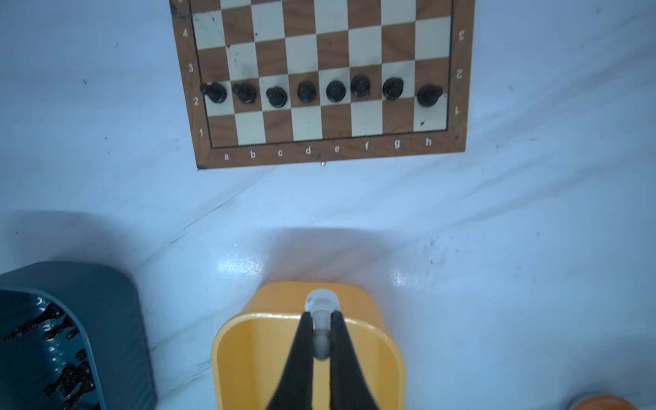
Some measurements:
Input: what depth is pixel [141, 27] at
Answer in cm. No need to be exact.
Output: It's 21 centimeters away.
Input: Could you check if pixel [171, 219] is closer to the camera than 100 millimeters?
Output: no
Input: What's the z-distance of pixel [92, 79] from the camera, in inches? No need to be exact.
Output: Depth: 9 inches.
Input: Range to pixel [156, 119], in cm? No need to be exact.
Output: Estimated at 23 centimeters.
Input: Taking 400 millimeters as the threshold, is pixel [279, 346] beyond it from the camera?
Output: no
